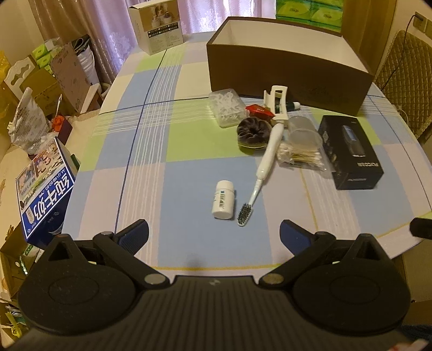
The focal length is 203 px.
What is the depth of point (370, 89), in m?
0.43
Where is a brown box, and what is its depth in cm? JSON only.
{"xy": [285, 67], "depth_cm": 32.4}
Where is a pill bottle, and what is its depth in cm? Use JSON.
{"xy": [223, 199], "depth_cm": 26.3}
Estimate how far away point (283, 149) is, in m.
0.30
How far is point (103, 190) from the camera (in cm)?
30.2
